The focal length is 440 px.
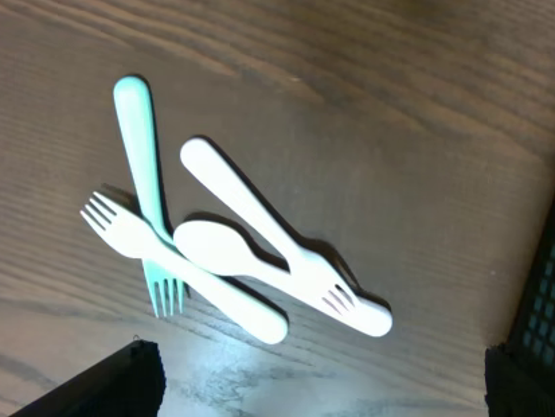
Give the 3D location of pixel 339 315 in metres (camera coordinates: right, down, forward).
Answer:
(0.043, 0.073, 0.294)

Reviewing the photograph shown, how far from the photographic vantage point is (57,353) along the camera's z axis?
1.052 ft

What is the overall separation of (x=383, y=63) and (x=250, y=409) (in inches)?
10.24

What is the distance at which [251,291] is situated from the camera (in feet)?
1.01

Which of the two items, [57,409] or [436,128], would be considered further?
[436,128]

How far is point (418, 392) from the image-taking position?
0.30 metres

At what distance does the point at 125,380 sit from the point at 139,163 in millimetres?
233

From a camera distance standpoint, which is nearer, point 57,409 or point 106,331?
point 57,409

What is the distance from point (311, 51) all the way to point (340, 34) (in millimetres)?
23

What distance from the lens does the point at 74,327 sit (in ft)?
1.04

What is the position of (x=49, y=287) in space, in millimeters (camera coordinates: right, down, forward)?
(-158, 55, 318)

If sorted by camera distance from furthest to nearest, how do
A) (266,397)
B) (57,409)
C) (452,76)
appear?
(266,397)
(452,76)
(57,409)

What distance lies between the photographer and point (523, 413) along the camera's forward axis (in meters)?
0.08

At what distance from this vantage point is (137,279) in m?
0.31

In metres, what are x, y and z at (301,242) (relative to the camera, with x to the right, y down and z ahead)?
(0.018, 0.024, 0.304)

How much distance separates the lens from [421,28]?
290 millimetres

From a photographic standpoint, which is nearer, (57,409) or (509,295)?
(57,409)

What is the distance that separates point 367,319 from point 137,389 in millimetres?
226

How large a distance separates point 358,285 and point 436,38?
0.589ft

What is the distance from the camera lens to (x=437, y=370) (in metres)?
0.30

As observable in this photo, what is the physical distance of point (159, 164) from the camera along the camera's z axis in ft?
1.01

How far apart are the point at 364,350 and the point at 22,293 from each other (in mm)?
243

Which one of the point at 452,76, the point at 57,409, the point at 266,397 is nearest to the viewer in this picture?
the point at 57,409
